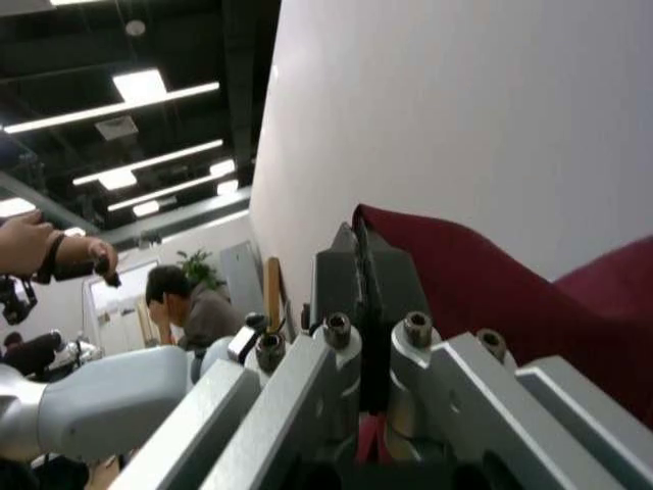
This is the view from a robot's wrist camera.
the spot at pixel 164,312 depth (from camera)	1.8 metres
